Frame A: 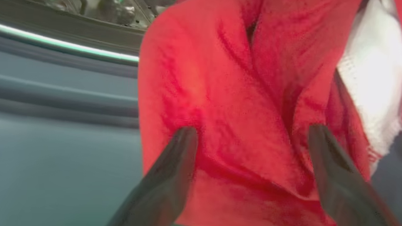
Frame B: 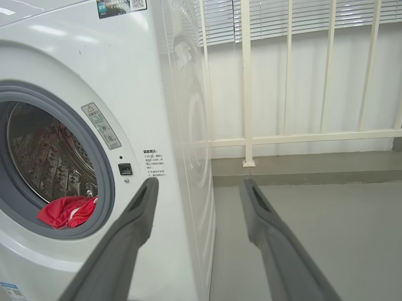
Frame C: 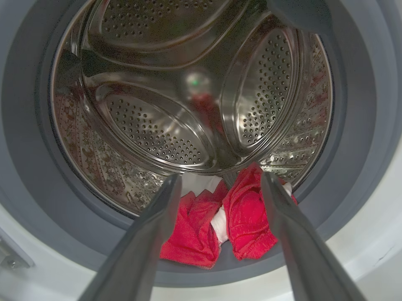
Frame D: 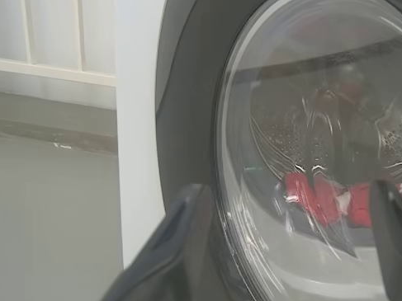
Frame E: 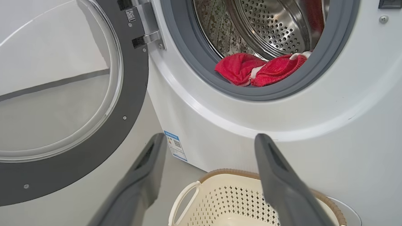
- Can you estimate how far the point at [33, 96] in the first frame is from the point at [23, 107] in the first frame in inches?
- 0.3in
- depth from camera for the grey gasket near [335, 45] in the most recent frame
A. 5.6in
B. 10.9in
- B
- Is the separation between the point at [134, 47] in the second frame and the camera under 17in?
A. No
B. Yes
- B
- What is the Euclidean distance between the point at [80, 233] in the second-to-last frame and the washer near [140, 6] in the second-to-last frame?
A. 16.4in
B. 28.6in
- B
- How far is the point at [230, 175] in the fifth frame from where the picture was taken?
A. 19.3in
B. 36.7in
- A
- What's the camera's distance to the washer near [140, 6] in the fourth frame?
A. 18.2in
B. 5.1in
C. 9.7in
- A
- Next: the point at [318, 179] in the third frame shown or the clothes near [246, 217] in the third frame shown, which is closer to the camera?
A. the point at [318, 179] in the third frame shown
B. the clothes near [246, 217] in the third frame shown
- A
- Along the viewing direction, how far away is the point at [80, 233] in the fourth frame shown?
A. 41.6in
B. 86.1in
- A
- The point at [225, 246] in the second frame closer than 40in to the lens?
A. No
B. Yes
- B
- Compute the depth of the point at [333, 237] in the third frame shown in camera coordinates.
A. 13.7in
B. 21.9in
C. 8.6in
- C
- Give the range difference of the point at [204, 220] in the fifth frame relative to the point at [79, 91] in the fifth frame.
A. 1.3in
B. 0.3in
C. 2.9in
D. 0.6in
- C
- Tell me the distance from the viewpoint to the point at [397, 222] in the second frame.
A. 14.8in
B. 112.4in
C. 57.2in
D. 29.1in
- D
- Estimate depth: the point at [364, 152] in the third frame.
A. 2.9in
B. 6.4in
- B
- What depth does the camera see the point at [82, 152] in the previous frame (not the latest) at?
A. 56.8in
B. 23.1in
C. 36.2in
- A
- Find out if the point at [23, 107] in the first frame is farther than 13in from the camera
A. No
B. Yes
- A
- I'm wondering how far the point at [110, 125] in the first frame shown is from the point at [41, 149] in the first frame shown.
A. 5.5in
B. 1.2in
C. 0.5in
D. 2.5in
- B
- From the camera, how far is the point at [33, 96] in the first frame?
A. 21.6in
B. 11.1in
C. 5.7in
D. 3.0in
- C
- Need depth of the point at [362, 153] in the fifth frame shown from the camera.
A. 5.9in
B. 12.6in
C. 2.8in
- B
